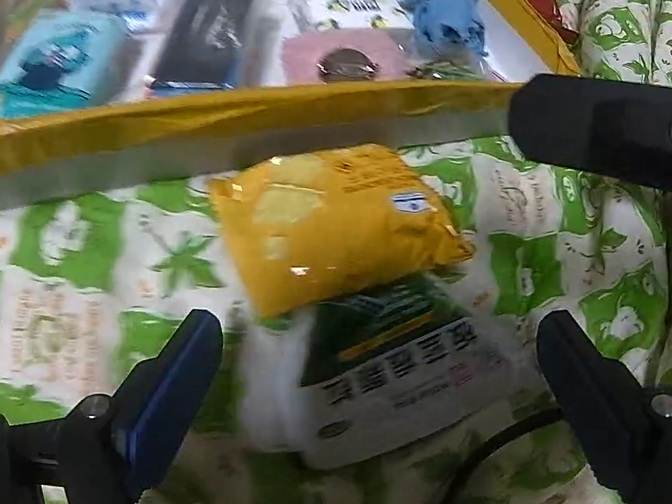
Input: If a hand at the photo's centre retreats from the yellow-rimmed white tray at (213, 136), does it go right or left?
Output: right
Input: When the yellow-rimmed white tray at (213, 136) is dragged toward the photo's centre, which side of it leads, left or right?
Output: right
